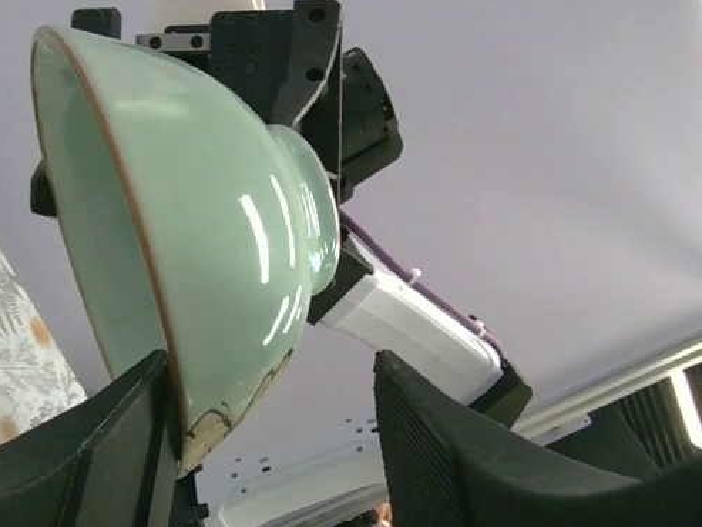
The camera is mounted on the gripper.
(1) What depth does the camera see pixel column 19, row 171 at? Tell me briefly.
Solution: Around 29.5 in.
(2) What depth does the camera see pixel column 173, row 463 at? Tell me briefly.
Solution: Around 4.9 in.
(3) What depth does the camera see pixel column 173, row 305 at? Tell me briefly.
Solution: Around 4.5 in.
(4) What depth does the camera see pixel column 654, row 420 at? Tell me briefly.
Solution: Around 137.1 in.
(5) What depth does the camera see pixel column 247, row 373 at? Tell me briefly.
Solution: Around 5.3 in.
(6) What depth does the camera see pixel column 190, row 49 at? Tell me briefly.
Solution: Around 11.2 in.
